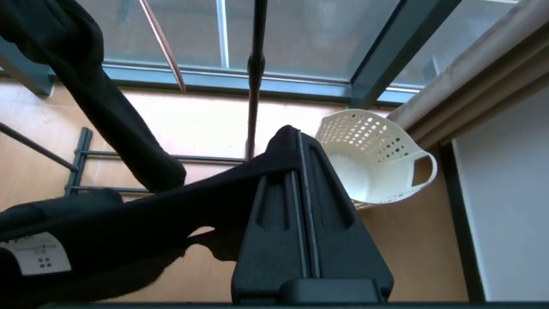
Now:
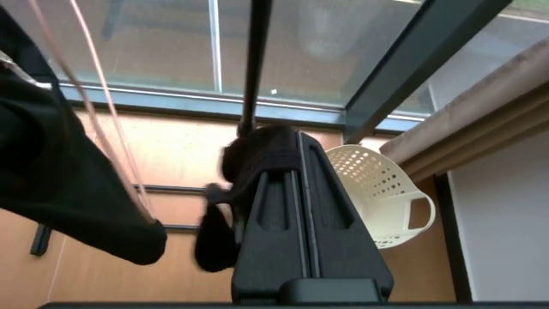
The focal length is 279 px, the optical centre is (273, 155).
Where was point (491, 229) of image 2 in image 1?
[493, 190]
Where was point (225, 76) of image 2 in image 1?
[232, 53]
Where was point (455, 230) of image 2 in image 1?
[459, 196]
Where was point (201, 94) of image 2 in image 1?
[210, 71]
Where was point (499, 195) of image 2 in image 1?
[501, 156]
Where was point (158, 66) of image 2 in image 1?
[171, 41]
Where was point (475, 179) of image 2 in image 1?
[478, 144]
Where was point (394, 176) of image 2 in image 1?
[397, 139]
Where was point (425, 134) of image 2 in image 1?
[428, 97]
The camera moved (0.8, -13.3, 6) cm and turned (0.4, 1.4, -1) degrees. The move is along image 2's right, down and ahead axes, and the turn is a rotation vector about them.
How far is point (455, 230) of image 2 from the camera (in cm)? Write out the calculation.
In image 1: (459, 196)
Lens distortion: small
Without the rotation = (459, 196) rotated by (-0.4, -1.4, 1) degrees = (449, 200)
Parallax in y = 200 - 230 = -30 px
Pixels from centre = 200 - 155 = 45 px
Depth = (focal length * move down - pixels from centre * move ahead) / parallax = (279 * (-13.3) - 45 * 6) / (-30) = (-3710.7 - 270) / (-30) = -3980.7 / (-30) = 132.7 cm
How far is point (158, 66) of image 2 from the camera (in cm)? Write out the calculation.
In image 1: (171, 41)
Lens distortion: small
Without the rotation = (171, 41) rotated by (-0.4, -1.4, 1) degrees = (166, 40)
Parallax in y = 40 - 66 = -26 px
Pixels from centre = 40 - 155 = -115 px
Depth = (focal length * move down - pixels from centre * move ahead) / parallax = (279 * (-13.3) - (-115) * 6) / (-26) = (-3710.7 - (-690)) / (-26) = -3020.7 / (-26) = 116.2 cm
